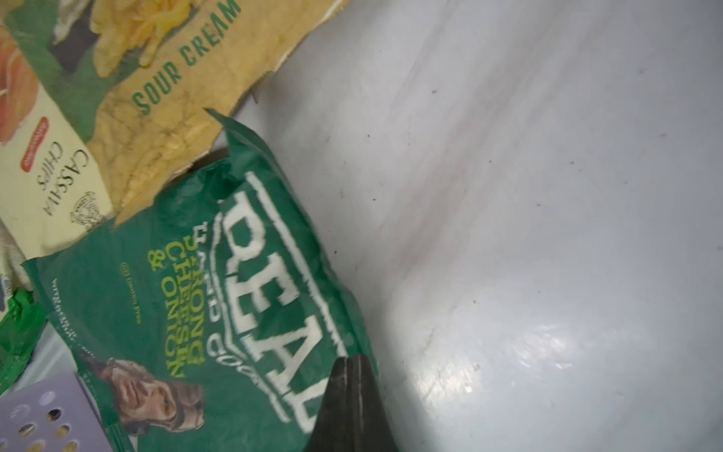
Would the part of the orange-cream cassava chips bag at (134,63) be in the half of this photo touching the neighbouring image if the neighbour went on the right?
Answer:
no
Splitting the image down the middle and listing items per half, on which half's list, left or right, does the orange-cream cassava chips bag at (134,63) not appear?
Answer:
right
